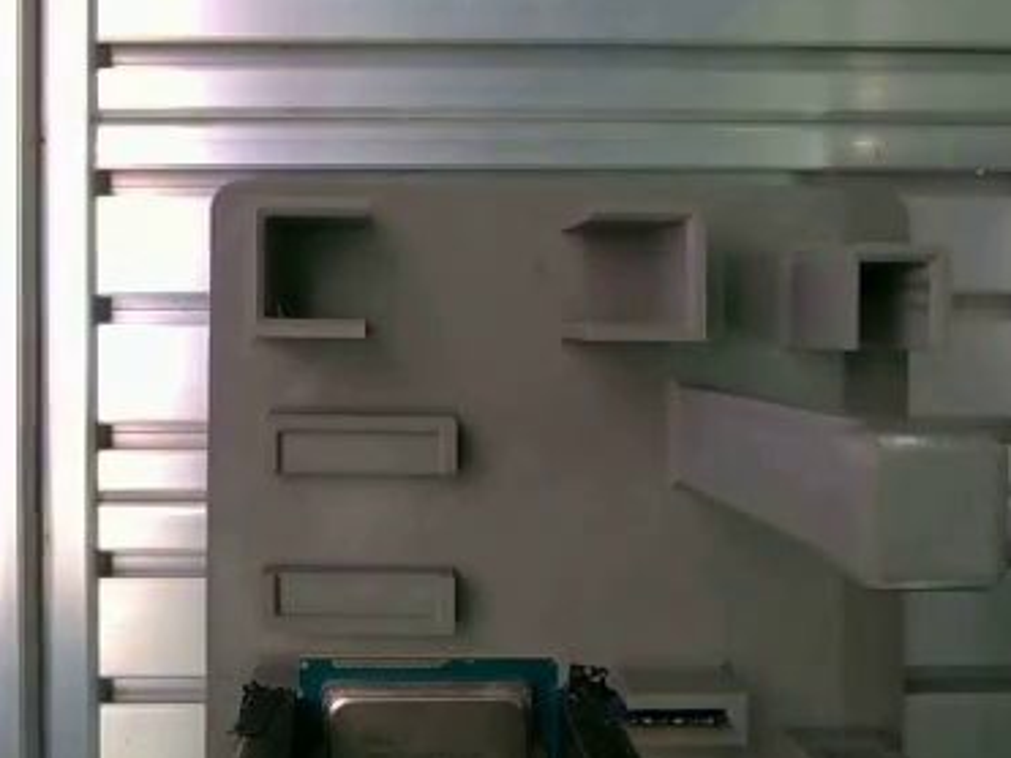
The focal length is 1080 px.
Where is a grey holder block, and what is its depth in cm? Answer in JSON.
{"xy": [900, 505], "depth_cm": 19.5}
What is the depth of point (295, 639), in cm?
32.9
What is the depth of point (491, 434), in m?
0.332
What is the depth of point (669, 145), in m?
0.342
